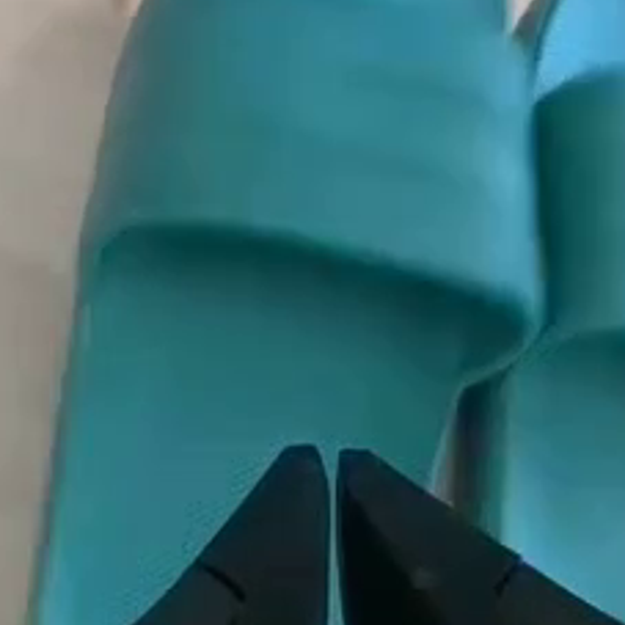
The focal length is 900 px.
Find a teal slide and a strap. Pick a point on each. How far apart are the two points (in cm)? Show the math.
Teal slide: at (309, 243), depth ~ 17.6 cm
Strap: at (315, 119), depth ~ 18.9 cm
Difference in the image plane ~ 2.7 cm
Depth difference = 18.9 - 17.6 = 1.3 cm
Total distance = sqrt(difference in the image plane**2 + depth difference**2) = sqrt(2.7**2 + 1.3**2) = 3.0 cm
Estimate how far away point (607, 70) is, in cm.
22.4
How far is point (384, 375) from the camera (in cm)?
21.0
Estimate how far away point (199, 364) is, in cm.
20.1
